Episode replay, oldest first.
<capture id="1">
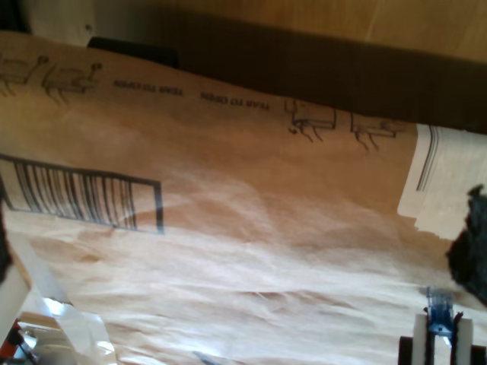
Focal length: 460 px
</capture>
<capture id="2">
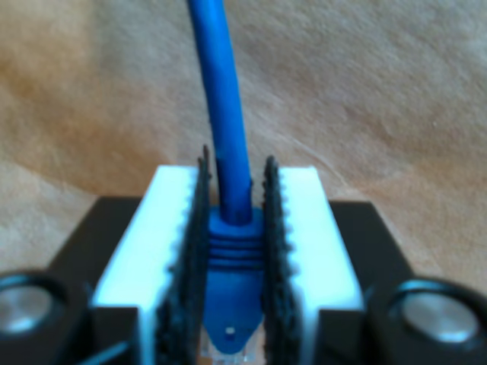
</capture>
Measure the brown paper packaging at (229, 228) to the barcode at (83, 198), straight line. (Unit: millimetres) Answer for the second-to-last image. 65
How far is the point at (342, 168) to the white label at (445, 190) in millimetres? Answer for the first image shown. 41
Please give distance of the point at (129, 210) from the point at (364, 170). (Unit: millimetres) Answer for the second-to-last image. 102
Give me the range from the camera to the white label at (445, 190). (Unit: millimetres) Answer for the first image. 179
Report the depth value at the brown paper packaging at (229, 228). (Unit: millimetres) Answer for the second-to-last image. 204
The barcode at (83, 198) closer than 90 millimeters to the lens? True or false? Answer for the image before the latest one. False
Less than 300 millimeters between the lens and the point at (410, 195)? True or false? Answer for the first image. True
